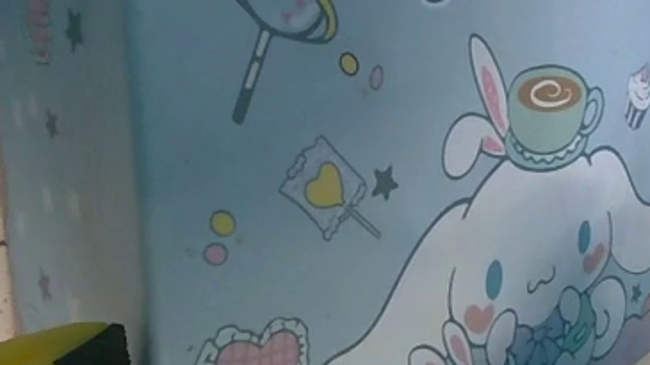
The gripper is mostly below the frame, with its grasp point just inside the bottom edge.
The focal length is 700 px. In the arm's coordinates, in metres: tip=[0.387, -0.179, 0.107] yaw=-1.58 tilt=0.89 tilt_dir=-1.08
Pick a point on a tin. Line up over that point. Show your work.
Tin: pixel (410, 125)
Going straight down, the gripper lands at: (302, 317)
Error right in the image ≈ 0.023 m
Error up in the image ≈ 0.028 m
Image right, in the arm's axes = (cos(yaw), sin(yaw)) = (cos(-1.58), sin(-1.58)) = (-0.009, -1.000)
Image up, in the arm's axes = (-sin(yaw), cos(yaw)) = (1.000, -0.009)
Move = error right · image right + error up · image up = 0.023 · (-0.009, -1.000) + 0.028 · (1.000, -0.009) = (0.028, -0.023) m
Goal = tip + move = (0.387, -0.179) + (0.028, -0.023) = (0.415, -0.202) m
Length of the move = √(0.028² + (-0.023)²) = 0.036 m
Already lined up (within 0.02 m)? 0.036 ≥ 0.02, so no
